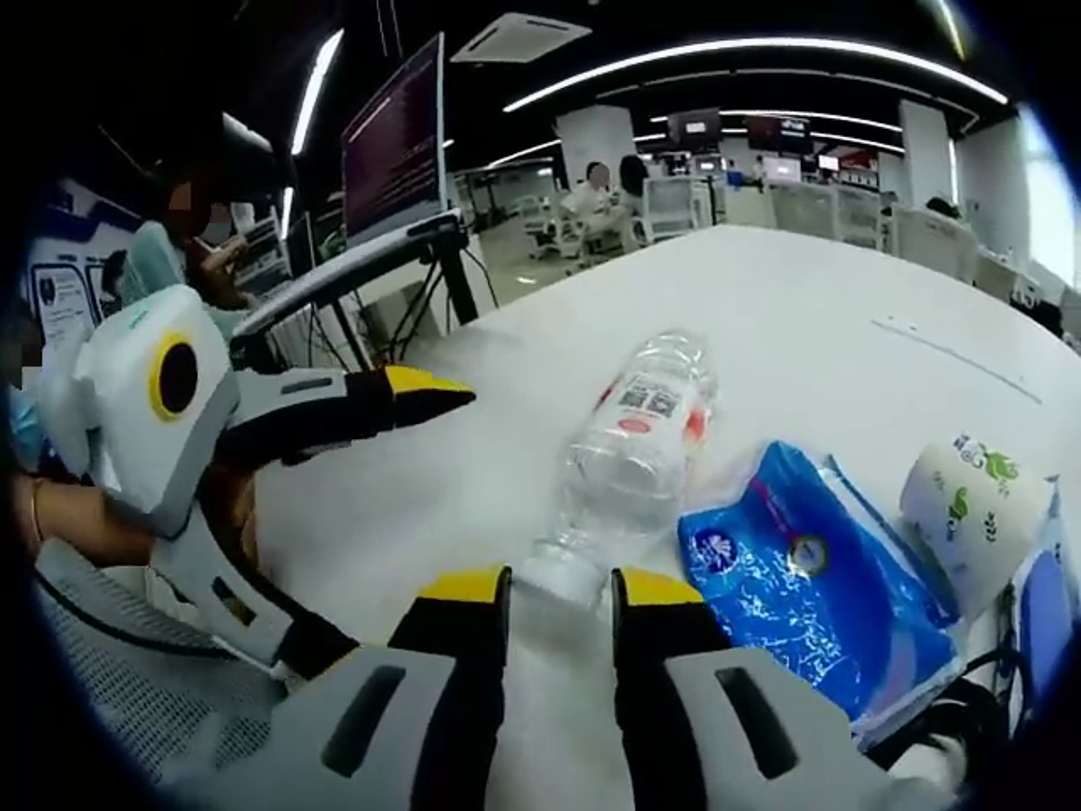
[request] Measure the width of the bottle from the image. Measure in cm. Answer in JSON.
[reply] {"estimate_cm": 5.2}
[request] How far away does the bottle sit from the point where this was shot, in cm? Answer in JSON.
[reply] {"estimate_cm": 13.6}
